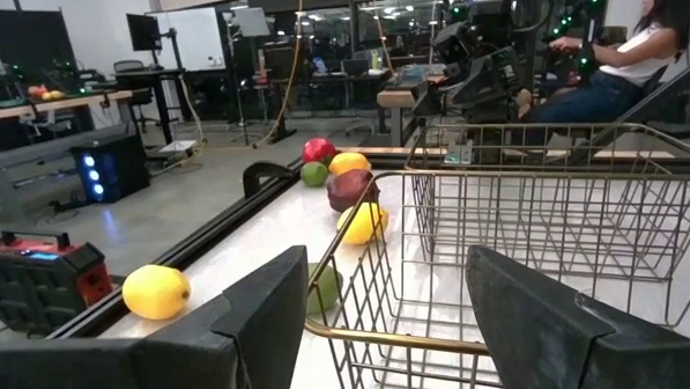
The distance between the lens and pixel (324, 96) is 4.903 meters.
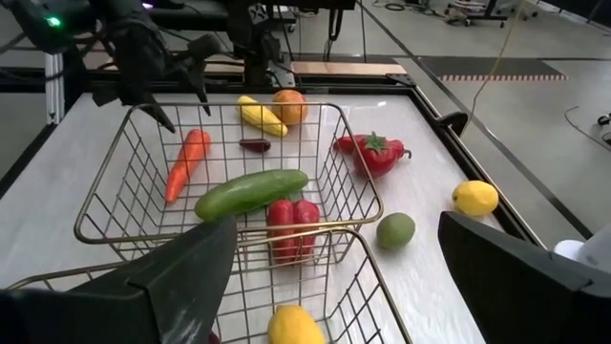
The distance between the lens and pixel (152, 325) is 0.060 meters.
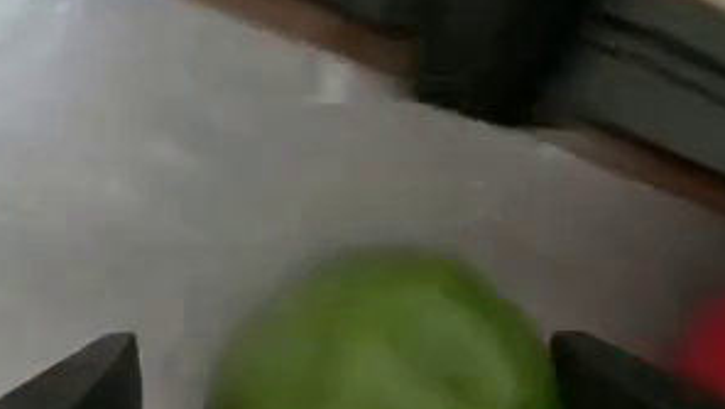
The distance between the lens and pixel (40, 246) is 0.111 meters.
